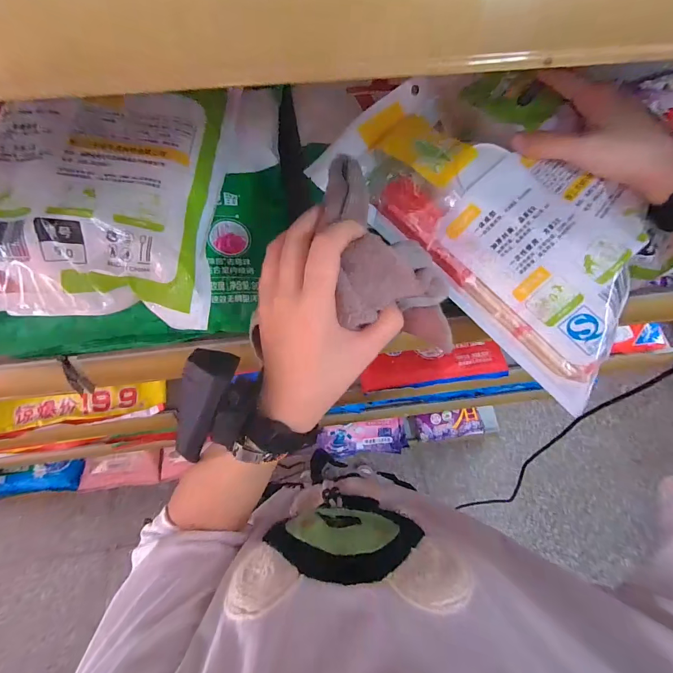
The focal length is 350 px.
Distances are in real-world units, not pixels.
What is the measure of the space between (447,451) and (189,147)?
1.44 m

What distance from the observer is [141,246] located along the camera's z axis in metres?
0.24

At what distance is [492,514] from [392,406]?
86.7cm

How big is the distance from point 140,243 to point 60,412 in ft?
1.59

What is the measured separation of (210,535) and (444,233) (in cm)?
31.4

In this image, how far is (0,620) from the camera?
1147mm

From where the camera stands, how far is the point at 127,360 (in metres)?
0.36

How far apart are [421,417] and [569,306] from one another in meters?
1.08

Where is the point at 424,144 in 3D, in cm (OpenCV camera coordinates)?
(7.1, -15.4, 28.1)

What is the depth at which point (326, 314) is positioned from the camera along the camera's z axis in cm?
20.3

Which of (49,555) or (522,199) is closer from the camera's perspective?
(522,199)

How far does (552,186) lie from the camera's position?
27.2 cm

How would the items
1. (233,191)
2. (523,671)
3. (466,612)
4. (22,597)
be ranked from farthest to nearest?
(22,597) > (233,191) > (466,612) > (523,671)

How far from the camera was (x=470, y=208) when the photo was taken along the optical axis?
0.27 meters

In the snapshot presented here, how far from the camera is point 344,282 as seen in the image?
0.670ft

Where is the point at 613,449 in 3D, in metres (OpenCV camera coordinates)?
(1.196, 0.488, 1.514)

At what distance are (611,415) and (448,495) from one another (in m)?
0.82

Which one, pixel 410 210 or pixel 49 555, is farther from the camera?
pixel 49 555

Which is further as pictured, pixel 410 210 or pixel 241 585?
pixel 410 210

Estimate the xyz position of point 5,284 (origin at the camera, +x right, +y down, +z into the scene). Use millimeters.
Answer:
(-238, -38, 253)

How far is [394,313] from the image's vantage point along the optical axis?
22.9 centimetres

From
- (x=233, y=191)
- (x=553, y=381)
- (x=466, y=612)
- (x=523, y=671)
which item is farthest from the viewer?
(x=233, y=191)

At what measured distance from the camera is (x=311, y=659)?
19.6cm
